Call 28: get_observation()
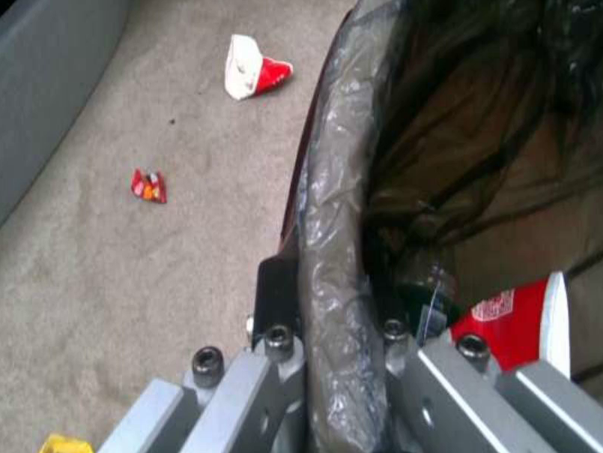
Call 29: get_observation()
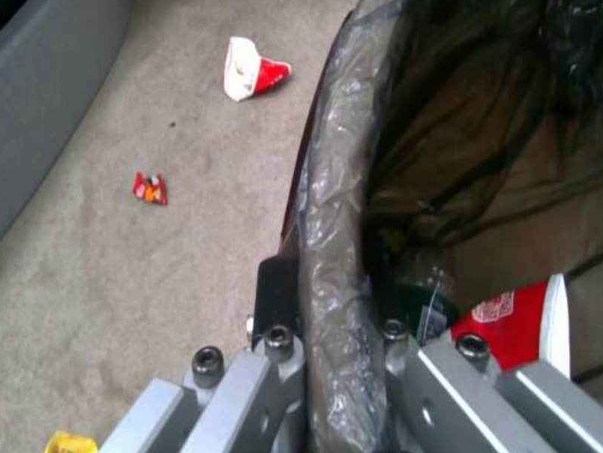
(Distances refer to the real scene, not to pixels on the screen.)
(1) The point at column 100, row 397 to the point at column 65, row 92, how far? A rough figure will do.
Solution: About 50 cm apart.
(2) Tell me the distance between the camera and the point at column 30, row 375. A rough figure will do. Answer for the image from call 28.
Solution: 52 cm or so.
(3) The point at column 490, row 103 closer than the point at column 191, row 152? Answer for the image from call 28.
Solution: yep
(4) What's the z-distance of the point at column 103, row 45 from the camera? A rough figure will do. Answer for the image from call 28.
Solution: The point at column 103, row 45 sits about 84 cm away.
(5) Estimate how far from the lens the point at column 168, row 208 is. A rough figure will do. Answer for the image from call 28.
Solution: 69 cm.
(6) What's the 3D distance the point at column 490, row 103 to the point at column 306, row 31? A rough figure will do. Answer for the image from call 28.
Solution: Best guess: 79 cm.
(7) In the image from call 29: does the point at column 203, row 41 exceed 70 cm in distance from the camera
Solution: yep
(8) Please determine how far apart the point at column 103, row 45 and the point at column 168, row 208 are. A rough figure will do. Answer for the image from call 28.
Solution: roughly 39 cm
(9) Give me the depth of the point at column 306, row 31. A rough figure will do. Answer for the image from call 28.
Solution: Its depth is about 93 cm.
